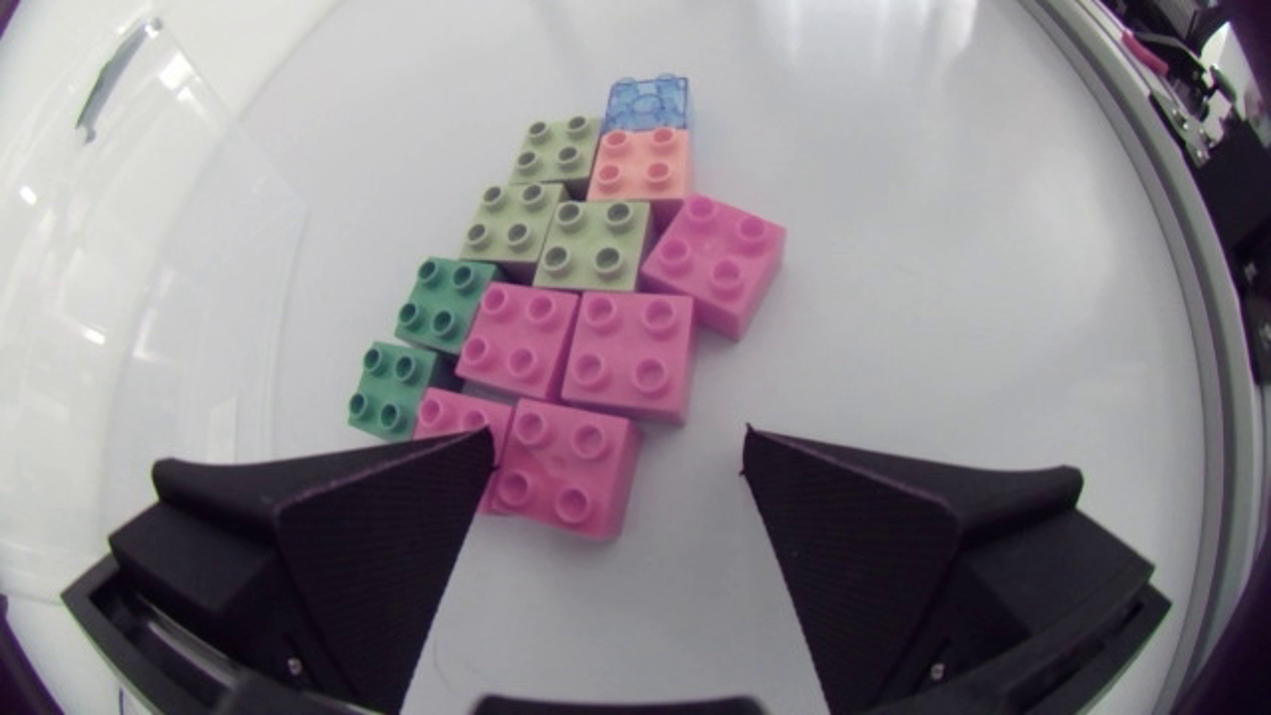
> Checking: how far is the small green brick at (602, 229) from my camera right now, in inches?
5.3 inches
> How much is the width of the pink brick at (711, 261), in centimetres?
3.2 centimetres
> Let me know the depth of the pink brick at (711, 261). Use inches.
4.8 inches
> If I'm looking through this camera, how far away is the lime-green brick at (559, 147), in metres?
0.153 metres
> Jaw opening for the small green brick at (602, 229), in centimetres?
3.0 centimetres
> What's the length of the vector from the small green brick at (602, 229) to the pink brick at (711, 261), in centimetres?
3.5 centimetres
